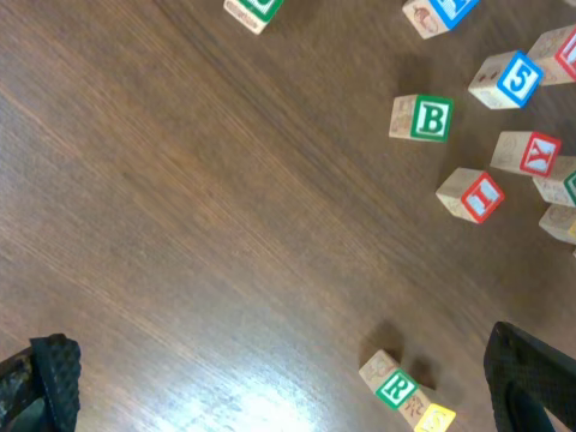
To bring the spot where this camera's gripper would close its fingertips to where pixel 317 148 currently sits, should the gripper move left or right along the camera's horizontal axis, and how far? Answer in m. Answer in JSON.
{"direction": "right", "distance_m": 0.027}

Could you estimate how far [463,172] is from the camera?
0.318 meters

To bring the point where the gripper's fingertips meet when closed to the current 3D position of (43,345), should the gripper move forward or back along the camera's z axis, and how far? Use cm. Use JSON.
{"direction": "back", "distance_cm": 1.7}

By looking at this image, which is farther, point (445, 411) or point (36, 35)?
point (445, 411)

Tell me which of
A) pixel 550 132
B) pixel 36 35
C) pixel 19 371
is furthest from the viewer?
pixel 550 132

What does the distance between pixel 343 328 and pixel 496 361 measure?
256 millimetres

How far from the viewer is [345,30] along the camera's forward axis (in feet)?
0.931

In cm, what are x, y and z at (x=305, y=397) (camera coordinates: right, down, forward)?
(1.5, 16.0, 34.2)

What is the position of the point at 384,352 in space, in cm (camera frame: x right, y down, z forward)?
(8.5, 12.0, 34.6)

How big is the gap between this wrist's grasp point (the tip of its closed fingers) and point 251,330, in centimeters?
22.9

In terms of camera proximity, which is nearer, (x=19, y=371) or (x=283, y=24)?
(x=19, y=371)

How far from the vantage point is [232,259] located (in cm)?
29.9

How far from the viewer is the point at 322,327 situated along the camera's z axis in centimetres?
33.0

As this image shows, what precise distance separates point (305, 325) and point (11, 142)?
253mm

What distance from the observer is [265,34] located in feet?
0.888

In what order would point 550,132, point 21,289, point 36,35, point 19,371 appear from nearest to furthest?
point 19,371, point 36,35, point 21,289, point 550,132

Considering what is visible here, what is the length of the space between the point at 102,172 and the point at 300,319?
0.191 m

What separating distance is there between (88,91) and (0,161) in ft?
0.241

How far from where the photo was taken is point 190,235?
0.941 feet

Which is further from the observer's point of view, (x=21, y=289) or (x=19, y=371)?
(x=21, y=289)

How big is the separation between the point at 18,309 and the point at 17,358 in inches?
9.62

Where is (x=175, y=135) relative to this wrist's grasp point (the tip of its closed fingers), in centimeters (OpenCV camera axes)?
(-7.3, -9.1, 17.5)

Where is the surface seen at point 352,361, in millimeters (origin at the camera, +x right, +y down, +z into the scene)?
(56, 129, 345)

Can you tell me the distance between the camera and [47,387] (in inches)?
3.03

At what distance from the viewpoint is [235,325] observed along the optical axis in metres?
0.311

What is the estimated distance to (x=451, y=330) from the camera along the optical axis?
364 mm

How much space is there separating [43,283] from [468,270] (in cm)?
34.7
